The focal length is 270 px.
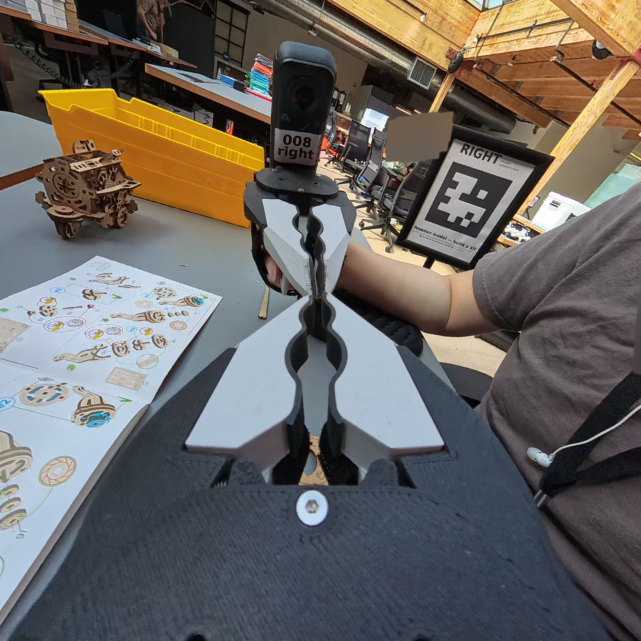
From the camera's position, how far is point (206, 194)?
17.34 inches

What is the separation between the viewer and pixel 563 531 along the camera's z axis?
245 mm

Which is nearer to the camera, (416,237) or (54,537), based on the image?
(54,537)

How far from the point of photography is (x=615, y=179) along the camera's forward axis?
4.534m

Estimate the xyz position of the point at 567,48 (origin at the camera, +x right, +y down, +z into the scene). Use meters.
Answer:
(3.717, -4.094, 4.054)

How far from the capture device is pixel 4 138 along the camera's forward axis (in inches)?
16.66

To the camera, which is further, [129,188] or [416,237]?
[416,237]

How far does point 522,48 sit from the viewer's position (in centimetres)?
441.6

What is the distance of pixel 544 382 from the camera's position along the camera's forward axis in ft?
0.919

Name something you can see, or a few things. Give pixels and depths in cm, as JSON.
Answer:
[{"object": "open instruction booklet", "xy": [86, 347], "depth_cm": 21.0}, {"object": "grey table", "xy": [194, 249], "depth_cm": 37.8}, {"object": "yellow bin", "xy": [156, 152], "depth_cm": 39.2}, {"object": "assembled wooden model", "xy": [85, 187], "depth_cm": 28.6}]

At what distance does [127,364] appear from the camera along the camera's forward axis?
213mm

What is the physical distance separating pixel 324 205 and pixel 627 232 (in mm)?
291

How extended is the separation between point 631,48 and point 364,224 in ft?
12.432

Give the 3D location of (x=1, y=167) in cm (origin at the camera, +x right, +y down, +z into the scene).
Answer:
(-43.2, -20.7, 36.3)

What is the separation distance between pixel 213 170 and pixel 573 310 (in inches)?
19.59

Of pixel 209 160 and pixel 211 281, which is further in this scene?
pixel 209 160

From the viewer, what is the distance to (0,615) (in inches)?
4.45

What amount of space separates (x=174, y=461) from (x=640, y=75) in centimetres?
676.3
